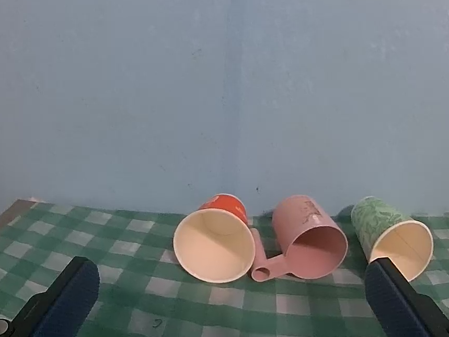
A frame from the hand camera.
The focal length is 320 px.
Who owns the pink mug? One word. Unknown
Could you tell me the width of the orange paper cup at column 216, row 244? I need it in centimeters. 8.7 centimetres or so.
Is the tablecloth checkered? Yes, the cloth has a green and white checkered pattern.
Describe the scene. Three cups lie on their sides in a row on a green and white checkered cloth, in front of a plain pale blue wall. From left to right they are an orange cup, a pink mug with a handle and a green patterned cup. Two dark gripper fingers show at the lower left and right edges.
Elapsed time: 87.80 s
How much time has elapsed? The elapsed time is 87.80 s.
